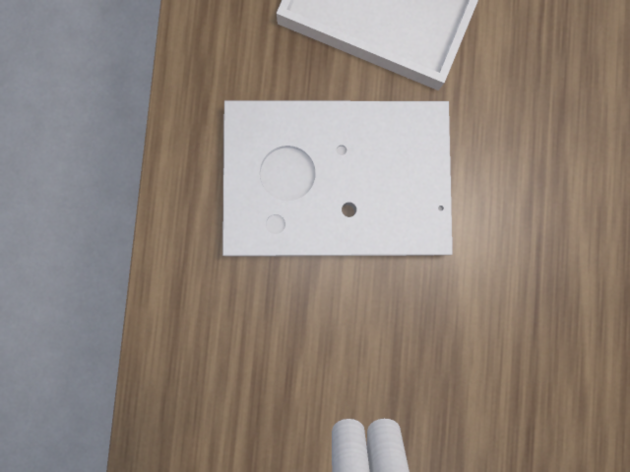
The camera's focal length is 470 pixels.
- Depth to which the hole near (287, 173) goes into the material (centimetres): 0.7 cm
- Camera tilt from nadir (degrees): 4°
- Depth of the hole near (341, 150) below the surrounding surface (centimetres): 0.4 cm
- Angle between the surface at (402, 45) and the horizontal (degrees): 0°
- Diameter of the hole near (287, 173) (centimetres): 4.2 cm
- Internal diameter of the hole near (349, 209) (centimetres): 1.1 cm
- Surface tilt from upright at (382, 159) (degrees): 90°
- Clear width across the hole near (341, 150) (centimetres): 0.8 cm
